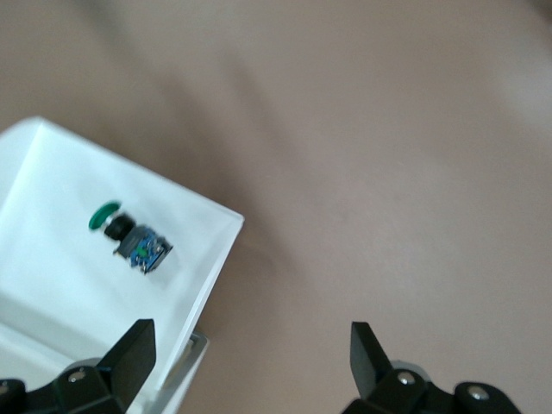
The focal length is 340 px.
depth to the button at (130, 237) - 0.329 m
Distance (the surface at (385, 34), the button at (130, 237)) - 0.380 m
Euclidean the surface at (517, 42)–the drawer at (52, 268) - 0.601 m
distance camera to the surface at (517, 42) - 0.399 m
